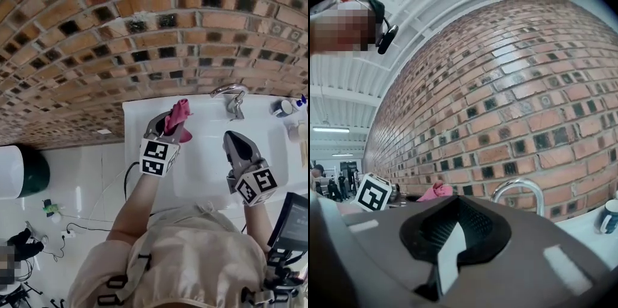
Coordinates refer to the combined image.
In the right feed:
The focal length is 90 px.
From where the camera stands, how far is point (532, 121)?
0.808ft

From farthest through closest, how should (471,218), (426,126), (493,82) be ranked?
(426,126) → (493,82) → (471,218)

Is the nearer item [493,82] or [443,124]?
[493,82]

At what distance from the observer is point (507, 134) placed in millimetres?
288

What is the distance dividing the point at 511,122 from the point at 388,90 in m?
1.83

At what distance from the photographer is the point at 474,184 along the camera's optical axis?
0.35m

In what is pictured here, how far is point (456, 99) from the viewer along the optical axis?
1.243ft

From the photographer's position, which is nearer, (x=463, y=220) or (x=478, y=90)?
(x=463, y=220)

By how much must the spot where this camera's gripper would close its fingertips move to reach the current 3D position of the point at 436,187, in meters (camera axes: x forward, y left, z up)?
(0.102, 0.052, -0.030)

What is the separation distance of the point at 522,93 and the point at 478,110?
175 millimetres

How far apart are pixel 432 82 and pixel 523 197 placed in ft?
2.46

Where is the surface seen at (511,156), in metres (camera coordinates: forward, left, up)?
(0.285, -0.157, -0.009)

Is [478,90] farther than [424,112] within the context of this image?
No

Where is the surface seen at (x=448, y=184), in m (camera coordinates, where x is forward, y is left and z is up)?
(0.414, 0.071, -0.144)

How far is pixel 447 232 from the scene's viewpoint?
8.5 cm

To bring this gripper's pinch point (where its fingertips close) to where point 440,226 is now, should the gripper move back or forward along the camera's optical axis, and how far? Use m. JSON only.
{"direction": "back", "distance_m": 0.034}

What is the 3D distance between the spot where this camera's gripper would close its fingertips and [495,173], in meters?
0.24

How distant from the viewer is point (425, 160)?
19.25 inches

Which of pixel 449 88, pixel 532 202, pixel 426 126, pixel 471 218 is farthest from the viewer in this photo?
pixel 426 126

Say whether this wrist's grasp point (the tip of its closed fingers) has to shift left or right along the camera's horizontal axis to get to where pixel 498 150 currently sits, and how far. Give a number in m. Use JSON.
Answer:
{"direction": "right", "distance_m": 0.133}

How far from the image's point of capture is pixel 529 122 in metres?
0.25

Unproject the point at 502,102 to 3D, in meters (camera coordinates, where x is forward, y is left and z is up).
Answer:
(0.287, -0.141, 0.185)

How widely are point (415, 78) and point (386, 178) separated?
3.822 feet

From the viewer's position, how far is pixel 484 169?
0.33m

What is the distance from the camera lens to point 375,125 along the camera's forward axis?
4.332 ft

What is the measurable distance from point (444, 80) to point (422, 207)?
571 mm

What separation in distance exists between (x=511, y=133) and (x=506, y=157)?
0.262ft
